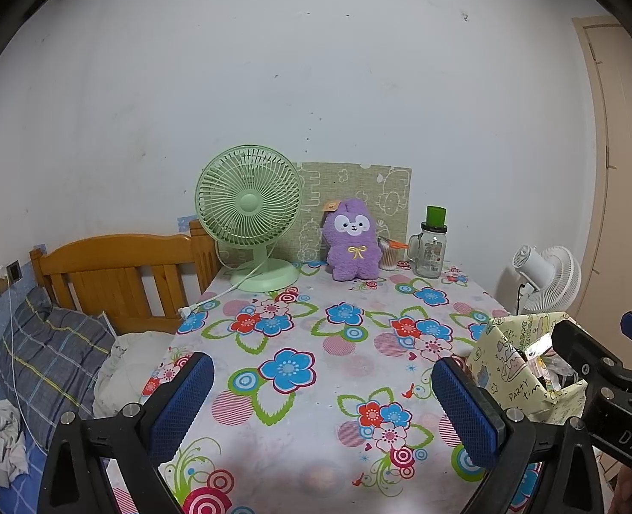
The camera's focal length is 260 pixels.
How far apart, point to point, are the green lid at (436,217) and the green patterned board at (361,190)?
22.0 centimeters
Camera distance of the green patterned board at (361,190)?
71.9 centimeters
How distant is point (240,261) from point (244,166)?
35.9 centimeters
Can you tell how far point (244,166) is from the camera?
46.9 centimeters
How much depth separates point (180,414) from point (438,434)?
16.3 centimeters
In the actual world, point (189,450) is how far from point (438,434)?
29.4 centimeters
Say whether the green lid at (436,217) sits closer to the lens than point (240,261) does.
yes
